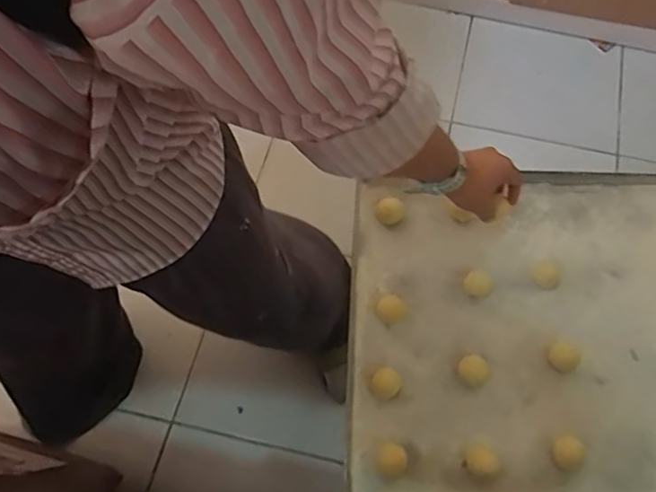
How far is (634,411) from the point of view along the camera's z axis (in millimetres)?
591

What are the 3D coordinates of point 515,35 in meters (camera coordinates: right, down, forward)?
(0.499, -0.558, 1.419)

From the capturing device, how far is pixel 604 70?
1395 millimetres

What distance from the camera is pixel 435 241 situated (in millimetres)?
689

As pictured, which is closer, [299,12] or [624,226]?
[299,12]

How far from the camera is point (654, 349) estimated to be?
610mm

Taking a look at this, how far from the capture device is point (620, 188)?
2.309 feet

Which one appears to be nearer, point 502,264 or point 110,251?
point 110,251

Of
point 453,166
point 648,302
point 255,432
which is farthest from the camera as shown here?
point 255,432

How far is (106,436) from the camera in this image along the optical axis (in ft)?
3.473

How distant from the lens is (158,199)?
496 millimetres

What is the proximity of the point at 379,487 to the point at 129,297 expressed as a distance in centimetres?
70.2

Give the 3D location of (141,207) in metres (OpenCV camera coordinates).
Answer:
(-0.161, -0.033, 0.494)

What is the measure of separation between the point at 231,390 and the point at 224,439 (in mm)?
89

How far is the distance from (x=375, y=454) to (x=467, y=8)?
123.7cm

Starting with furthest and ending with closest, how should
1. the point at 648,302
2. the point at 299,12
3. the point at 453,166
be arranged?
the point at 648,302, the point at 453,166, the point at 299,12

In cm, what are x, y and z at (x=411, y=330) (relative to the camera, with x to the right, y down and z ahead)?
(10.1, 10.1, 65.1)

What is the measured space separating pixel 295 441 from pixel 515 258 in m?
0.587

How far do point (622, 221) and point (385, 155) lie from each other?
1.448ft

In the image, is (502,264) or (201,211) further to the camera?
(502,264)

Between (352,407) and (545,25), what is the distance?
1217 mm

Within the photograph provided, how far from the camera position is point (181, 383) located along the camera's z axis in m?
1.100

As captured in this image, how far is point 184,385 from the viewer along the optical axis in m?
1.099
